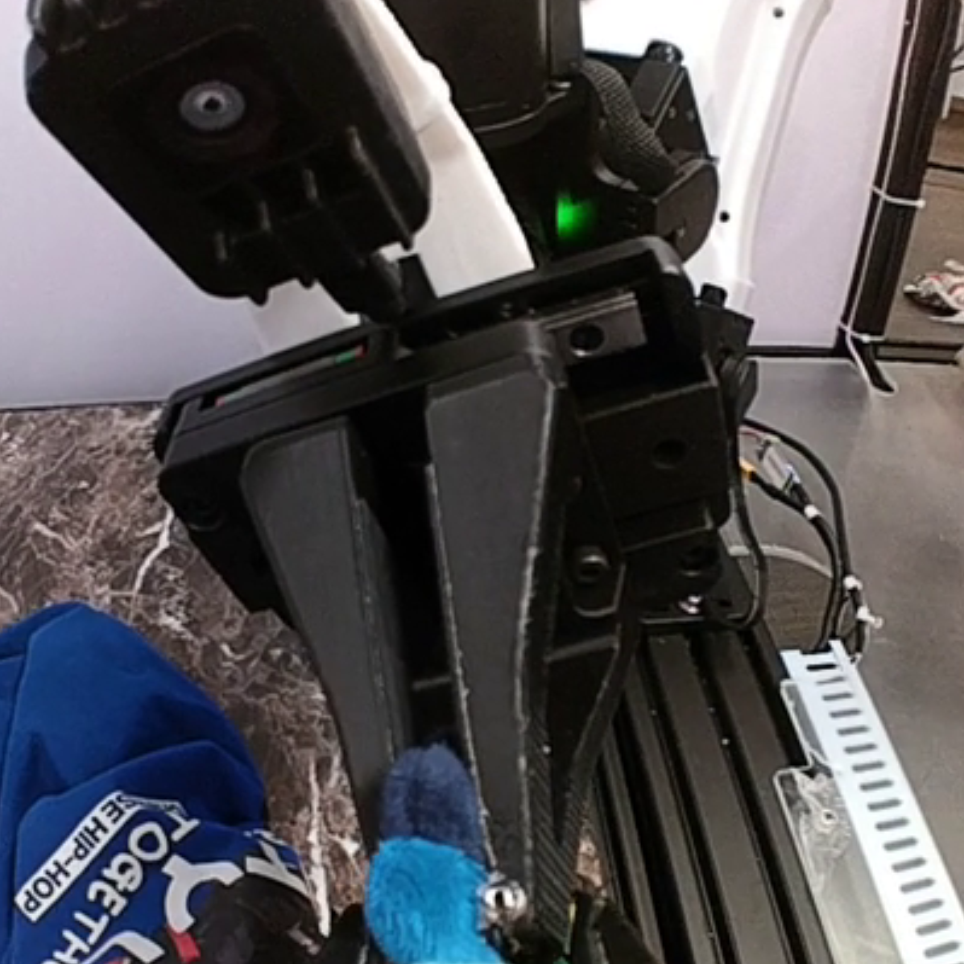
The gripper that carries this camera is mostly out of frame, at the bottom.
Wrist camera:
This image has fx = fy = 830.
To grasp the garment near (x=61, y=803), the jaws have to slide left.
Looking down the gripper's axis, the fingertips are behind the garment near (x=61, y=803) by 13.1 cm.
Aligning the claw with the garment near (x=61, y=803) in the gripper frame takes 13.9 cm left and 11.7 cm down.
